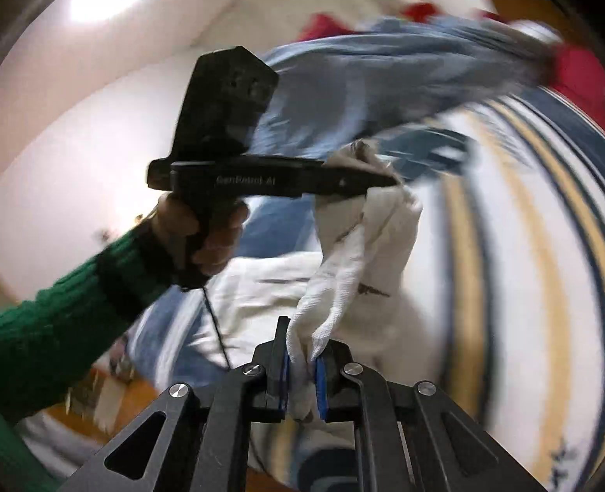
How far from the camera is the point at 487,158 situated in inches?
11.11

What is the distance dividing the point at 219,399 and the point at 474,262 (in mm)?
263

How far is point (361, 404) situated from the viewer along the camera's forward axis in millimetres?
62

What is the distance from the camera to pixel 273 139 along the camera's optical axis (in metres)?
0.708

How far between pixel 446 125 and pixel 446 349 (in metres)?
0.454

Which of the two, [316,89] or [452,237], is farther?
[316,89]

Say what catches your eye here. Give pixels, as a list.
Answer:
- white garment [364, 244]

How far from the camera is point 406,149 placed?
0.428 metres

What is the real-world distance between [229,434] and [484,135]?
51.8cm

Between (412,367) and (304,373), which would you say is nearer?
(304,373)

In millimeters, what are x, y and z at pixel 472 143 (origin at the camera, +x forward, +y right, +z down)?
(323, 304, -188)

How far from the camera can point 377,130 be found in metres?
0.564

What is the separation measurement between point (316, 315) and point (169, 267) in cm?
15.1

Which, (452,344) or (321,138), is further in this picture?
(321,138)

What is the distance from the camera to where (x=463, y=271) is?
21.5 cm

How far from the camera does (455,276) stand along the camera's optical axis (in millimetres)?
218

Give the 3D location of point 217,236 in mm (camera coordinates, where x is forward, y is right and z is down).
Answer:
(171, -63, -8)

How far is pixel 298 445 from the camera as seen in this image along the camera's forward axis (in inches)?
7.22
